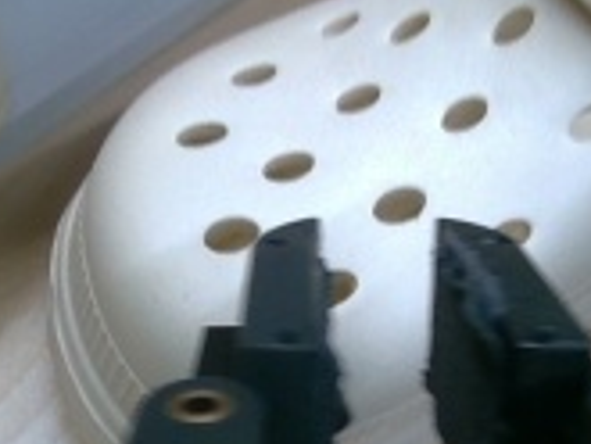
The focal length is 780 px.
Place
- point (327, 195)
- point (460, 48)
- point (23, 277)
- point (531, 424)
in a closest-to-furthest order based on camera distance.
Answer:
point (531, 424) < point (327, 195) < point (460, 48) < point (23, 277)

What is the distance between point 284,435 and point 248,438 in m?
0.011

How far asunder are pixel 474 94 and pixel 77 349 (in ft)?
0.290

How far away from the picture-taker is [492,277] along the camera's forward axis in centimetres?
8.6

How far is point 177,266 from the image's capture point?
0.378ft

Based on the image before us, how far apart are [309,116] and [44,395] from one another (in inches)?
3.52

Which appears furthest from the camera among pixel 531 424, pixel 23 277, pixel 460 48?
pixel 23 277

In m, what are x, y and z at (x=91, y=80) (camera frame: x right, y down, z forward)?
(-0.057, -0.039, 0.222)

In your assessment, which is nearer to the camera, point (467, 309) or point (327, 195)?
point (467, 309)

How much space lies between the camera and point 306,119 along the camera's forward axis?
147 mm

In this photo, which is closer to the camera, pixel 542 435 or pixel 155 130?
pixel 542 435

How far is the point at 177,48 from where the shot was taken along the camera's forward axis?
24.3cm

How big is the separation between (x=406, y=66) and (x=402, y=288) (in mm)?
57

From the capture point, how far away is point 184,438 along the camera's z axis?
67 mm

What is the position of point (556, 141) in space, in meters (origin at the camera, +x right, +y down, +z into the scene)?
(0.049, -0.015, 0.145)

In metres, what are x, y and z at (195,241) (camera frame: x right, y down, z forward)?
(-0.015, 0.003, 0.119)

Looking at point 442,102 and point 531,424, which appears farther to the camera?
point 442,102

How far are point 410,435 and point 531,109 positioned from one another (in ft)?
0.219

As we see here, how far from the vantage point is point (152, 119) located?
0.144 meters

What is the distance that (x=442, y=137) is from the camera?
14.5 cm

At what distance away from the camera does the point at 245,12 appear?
0.258m

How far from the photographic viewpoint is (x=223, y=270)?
0.115 meters

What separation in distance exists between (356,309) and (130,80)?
5.48 inches
